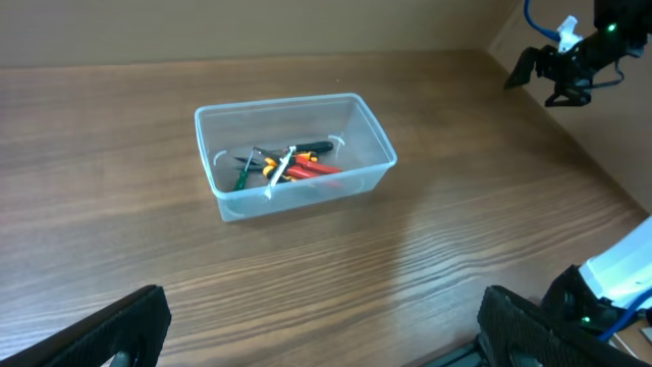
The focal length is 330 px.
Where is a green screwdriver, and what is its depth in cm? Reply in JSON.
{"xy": [242, 176], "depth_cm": 57.5}
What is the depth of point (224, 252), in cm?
50.9
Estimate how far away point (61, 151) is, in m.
0.55
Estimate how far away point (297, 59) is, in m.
0.83
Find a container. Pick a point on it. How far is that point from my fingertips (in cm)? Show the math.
Where the fingertips would meet: at (323, 301), depth ≈ 9.5 cm
Container: at (272, 123), depth ≈ 62.0 cm
Ahead = object depth − fingertip depth = 62.0 − 9.5 = 52.5 cm
Right of the fingertips ≈ -10.1 cm
Down from the fingertips ≈ -14.7 cm
Straight-line distance = √(ahead² + right² + down²) = √(52.5² + (-10.1)² + (-14.7)²) = 55.4 cm
